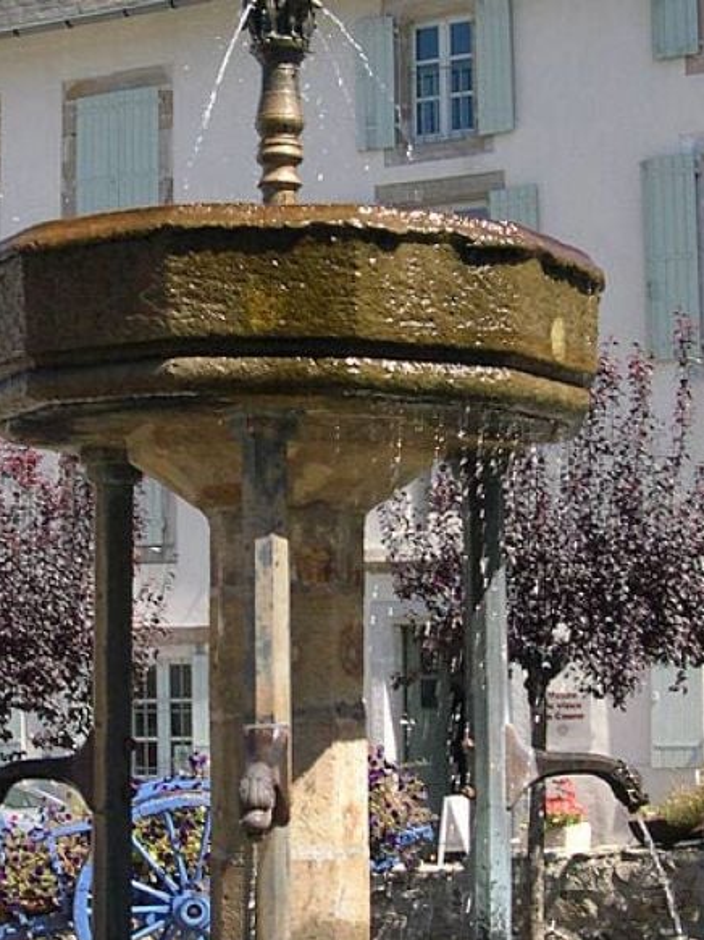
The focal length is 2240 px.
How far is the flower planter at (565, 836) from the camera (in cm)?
1637.5
